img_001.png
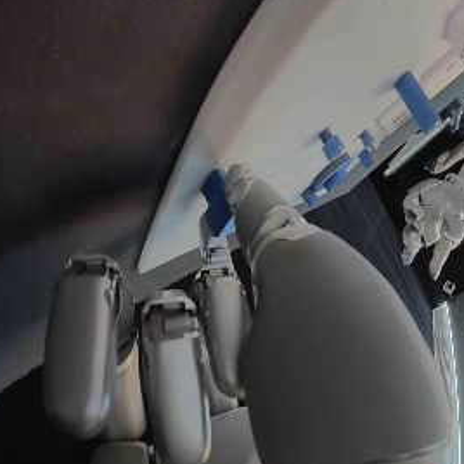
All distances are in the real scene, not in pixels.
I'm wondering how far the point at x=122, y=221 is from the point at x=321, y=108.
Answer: about 5.1 inches
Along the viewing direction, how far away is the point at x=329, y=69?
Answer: about 3.8 inches
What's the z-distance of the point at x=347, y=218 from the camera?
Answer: about 56.4 inches
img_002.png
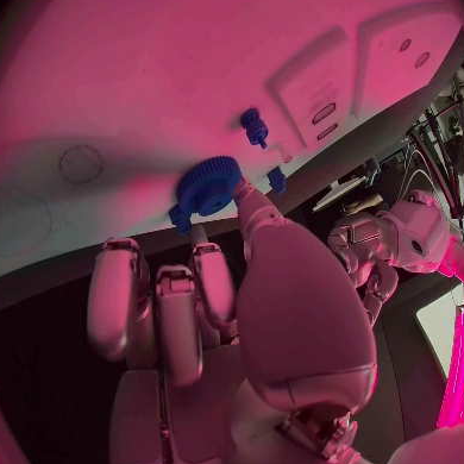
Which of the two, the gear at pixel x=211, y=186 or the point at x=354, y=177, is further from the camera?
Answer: the point at x=354, y=177
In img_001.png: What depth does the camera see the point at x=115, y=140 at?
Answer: about 3.5 inches
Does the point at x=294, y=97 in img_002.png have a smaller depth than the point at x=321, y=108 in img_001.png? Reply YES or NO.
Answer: YES
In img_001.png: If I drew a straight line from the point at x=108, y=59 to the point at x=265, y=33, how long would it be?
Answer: about 2.1 inches
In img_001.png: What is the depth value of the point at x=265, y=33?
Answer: about 3.0 inches
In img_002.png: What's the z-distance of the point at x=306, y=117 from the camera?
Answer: about 4.3 inches
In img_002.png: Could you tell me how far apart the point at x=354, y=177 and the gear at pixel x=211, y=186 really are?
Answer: about 63.0 inches
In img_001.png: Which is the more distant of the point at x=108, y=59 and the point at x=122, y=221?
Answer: the point at x=122, y=221
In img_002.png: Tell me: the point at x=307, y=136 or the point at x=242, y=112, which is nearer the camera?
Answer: the point at x=242, y=112
